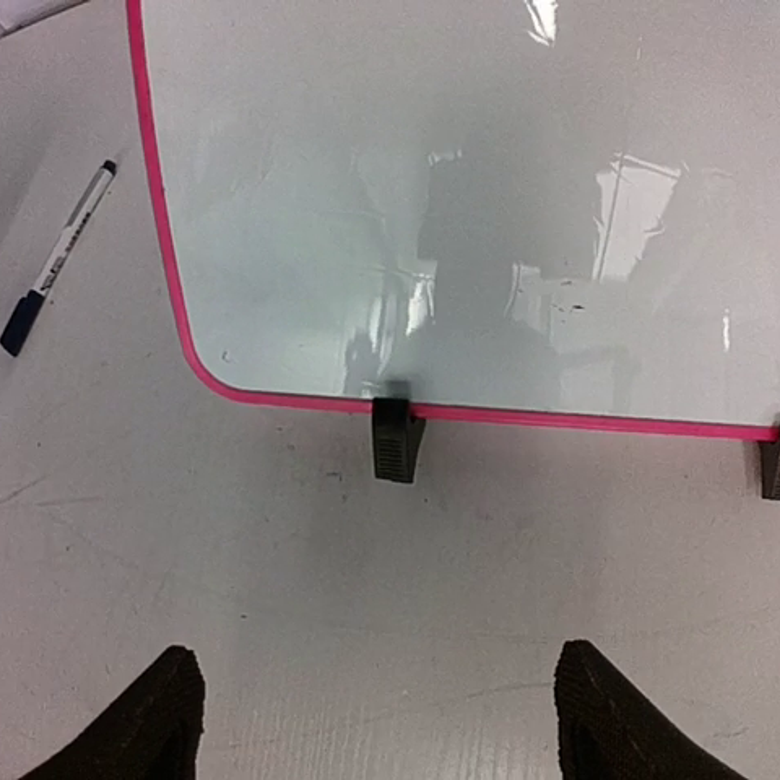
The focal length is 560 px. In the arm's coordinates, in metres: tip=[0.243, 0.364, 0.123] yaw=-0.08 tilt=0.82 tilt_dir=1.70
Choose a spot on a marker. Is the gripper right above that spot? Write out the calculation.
Marker: at (18, 329)
Where the gripper would land: (452, 619)
Offset right in the picture ~ -0.254 m
Offset up in the picture ~ 0.152 m
Picture right, in the arm's axes = (cos(yaw), sin(yaw)) = (cos(-0.08), sin(-0.08)) = (0.997, -0.080)
Picture up, in the arm's axes = (-sin(yaw), cos(yaw)) = (0.080, 0.997)
Move = offset right * picture right + offset up * picture up = -0.254 * (0.997, -0.080) + 0.152 * (0.080, 0.997) = (-0.241, 0.172) m
Goal = tip + move = (0.243, 0.364) + (-0.241, 0.172) = (0.002, 0.536) m
Length of the move = sqrt((-0.241)**2 + 0.172**2) = 0.296 m
Lined up (within 0.02 m)? 0.296 >= 0.02, so no
